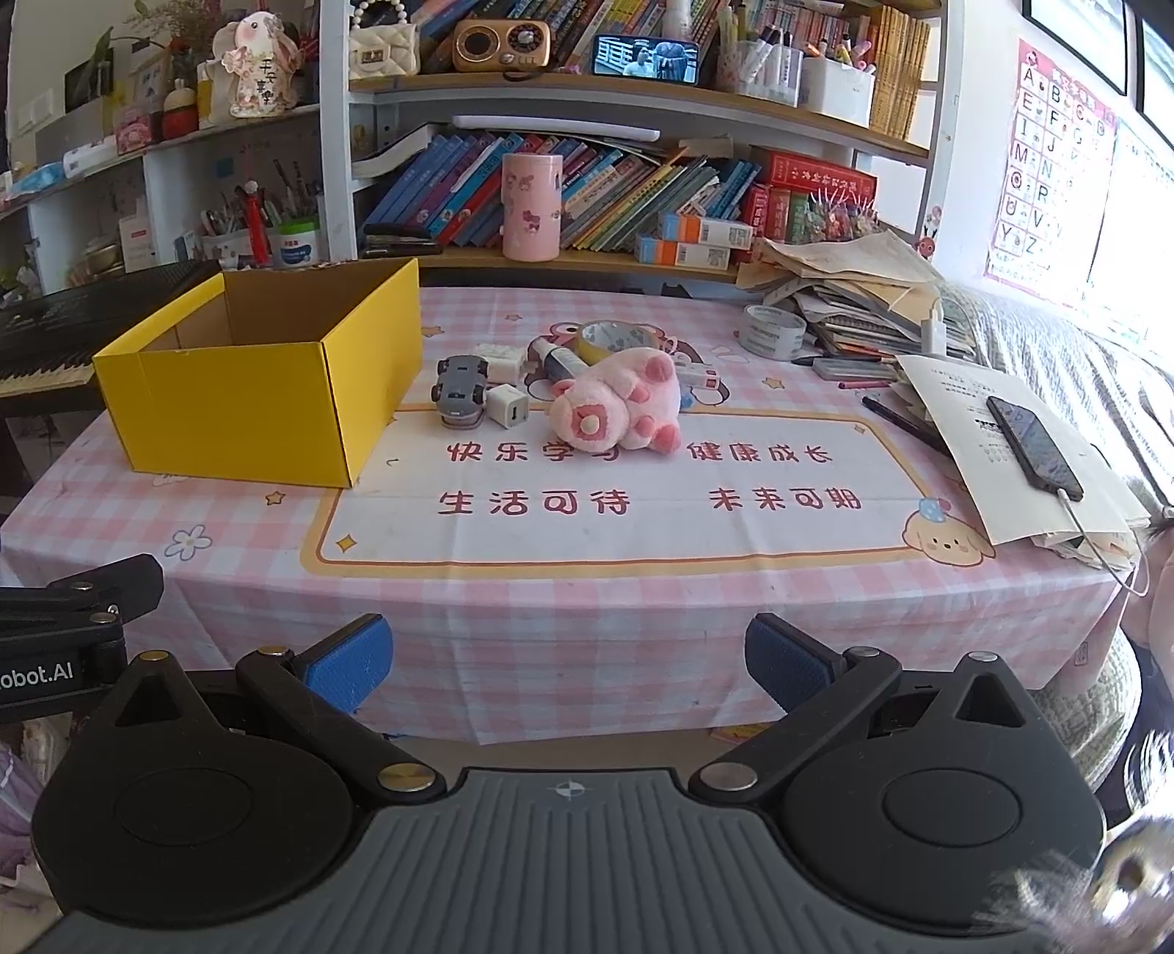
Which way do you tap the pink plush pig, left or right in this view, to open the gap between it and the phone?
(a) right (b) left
(b)
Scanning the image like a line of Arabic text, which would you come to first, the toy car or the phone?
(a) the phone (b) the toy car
(a)
